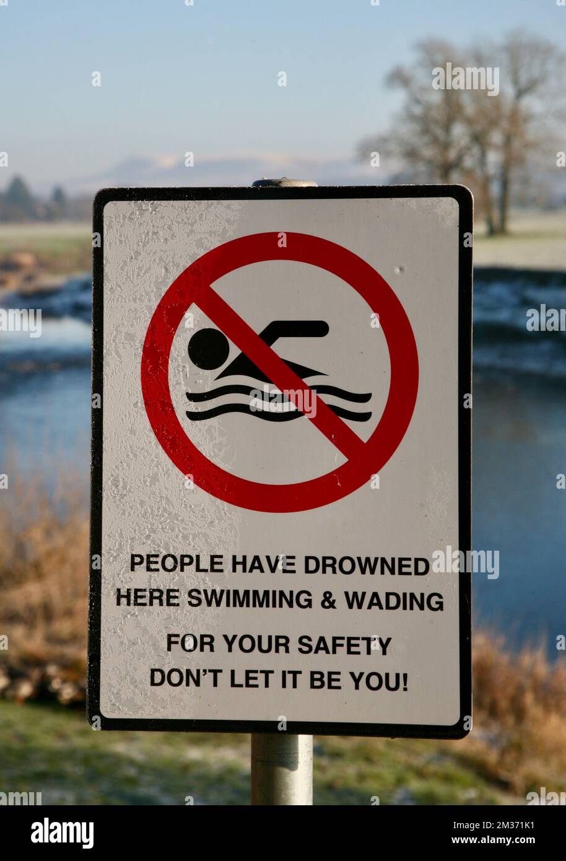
width (the metal sign post seen at column 281, row 749): 0.06 m
distance camera to the metal sign post seen at column 281, row 749: 1.36 m
